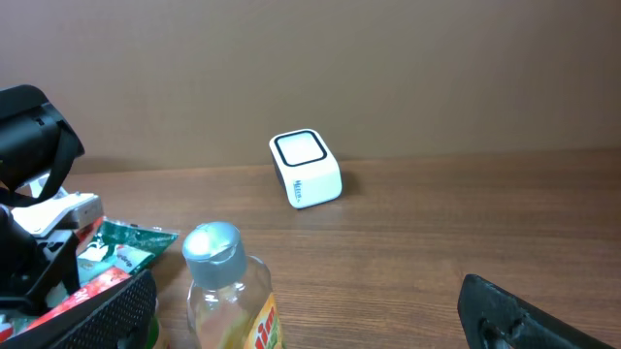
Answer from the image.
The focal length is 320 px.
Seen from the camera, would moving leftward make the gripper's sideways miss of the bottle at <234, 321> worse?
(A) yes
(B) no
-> B
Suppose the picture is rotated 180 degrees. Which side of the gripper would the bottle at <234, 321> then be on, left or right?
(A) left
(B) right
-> B
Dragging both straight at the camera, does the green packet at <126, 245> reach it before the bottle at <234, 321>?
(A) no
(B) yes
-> A
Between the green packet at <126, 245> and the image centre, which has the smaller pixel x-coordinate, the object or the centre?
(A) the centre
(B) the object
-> B
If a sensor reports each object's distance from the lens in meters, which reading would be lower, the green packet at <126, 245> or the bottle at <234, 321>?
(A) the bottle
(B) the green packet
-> A
